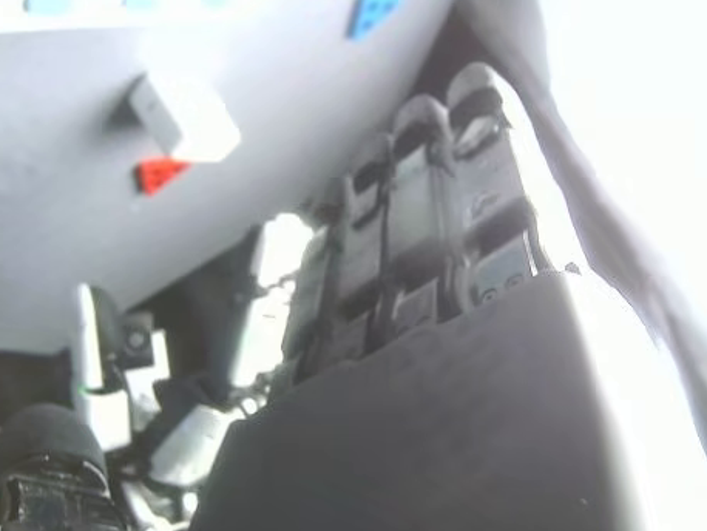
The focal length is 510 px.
In camera coordinates, the spot at (x=176, y=176) has a depth of 48.8 cm.
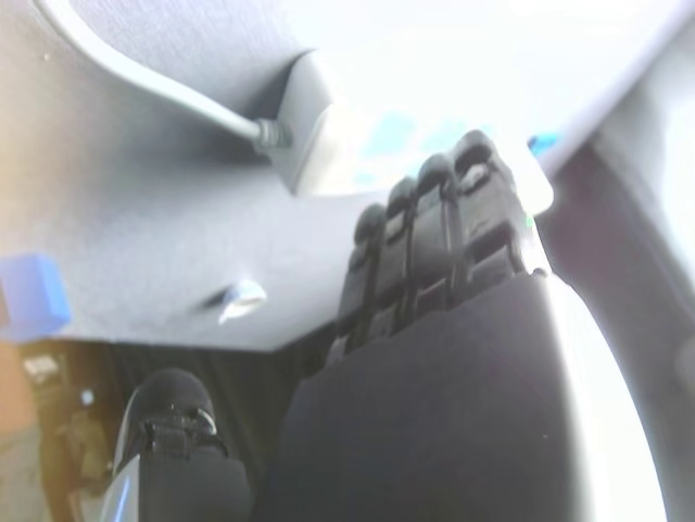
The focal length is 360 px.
In camera coordinates, the spot at (x=245, y=220) has a depth of 26.2 cm.
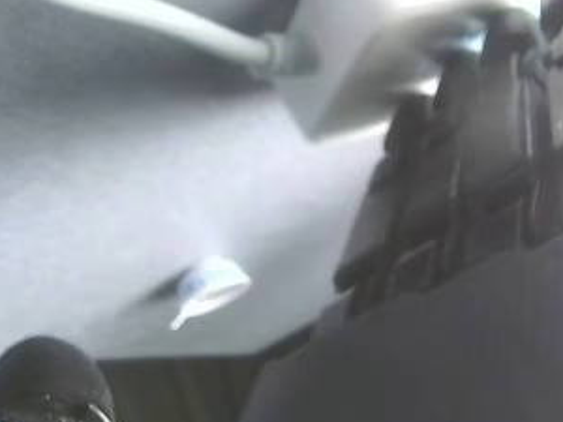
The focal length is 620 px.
In camera coordinates, the spot at (x=121, y=147) has a depth of 22.0 cm.
